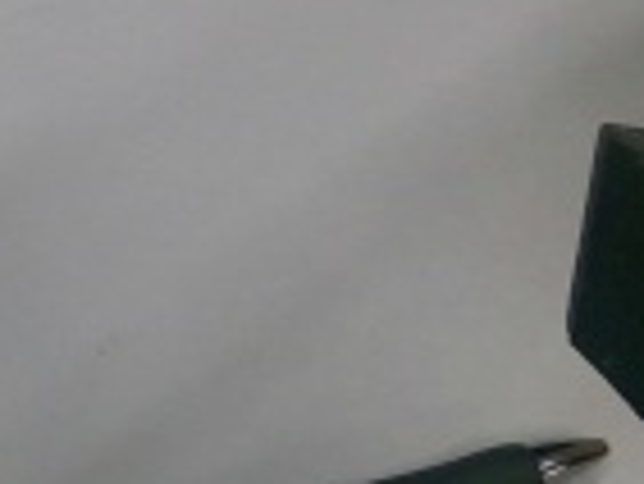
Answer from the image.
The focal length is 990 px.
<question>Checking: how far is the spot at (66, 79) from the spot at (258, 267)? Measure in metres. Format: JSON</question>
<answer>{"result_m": 0.06}</answer>
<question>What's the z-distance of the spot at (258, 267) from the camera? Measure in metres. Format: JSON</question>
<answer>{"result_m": 0.20}</answer>
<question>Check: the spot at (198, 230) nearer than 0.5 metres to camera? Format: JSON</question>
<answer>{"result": true}</answer>
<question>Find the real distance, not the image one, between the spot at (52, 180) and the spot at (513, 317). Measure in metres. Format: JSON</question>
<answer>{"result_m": 0.10}</answer>
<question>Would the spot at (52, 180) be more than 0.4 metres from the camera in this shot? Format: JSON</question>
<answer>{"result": false}</answer>
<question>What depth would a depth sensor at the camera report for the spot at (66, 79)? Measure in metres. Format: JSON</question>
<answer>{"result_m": 0.21}</answer>
